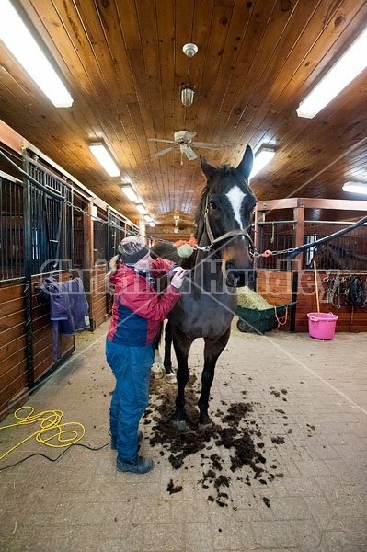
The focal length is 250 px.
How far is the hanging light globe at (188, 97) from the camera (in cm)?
276.6
